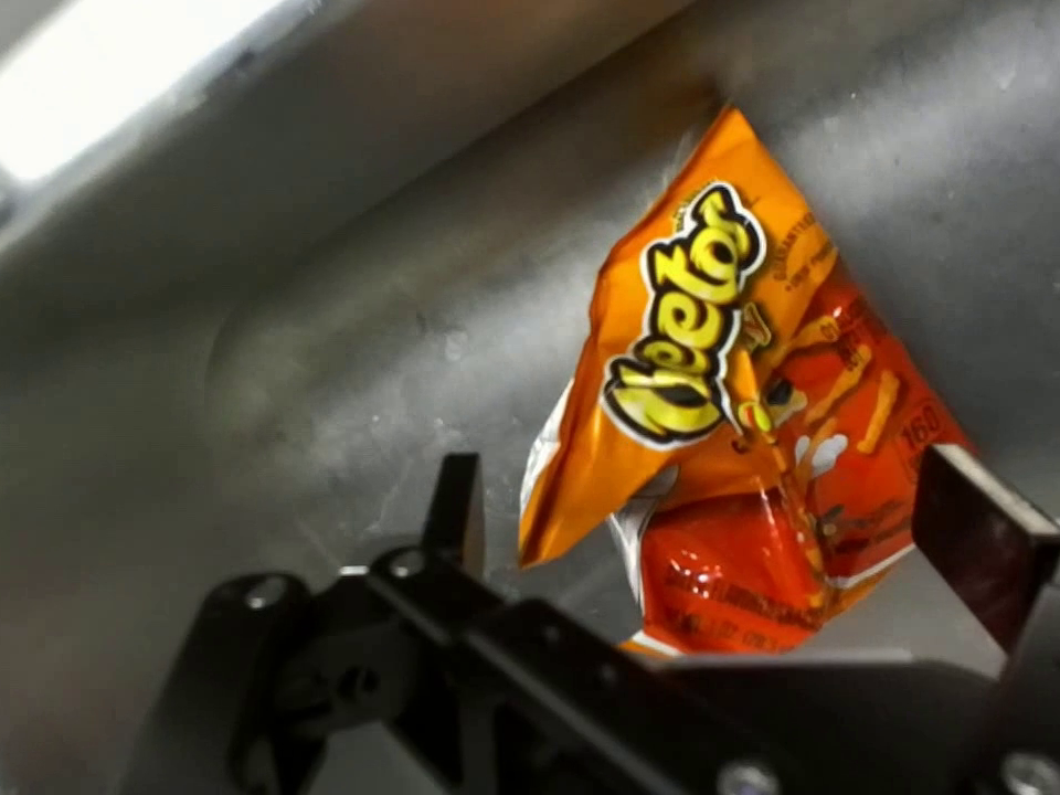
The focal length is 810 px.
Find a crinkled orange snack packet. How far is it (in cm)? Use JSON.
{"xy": [753, 417], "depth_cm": 16.1}
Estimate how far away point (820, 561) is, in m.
0.18
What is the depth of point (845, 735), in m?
0.08
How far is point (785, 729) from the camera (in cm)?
8.5
